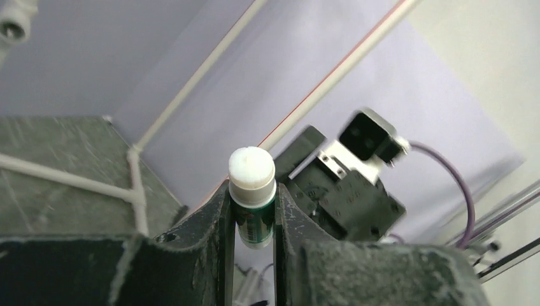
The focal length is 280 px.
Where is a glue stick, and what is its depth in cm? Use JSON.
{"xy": [252, 167], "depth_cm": 10.0}
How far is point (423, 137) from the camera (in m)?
0.823
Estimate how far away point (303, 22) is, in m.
0.806
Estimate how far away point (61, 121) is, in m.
0.749
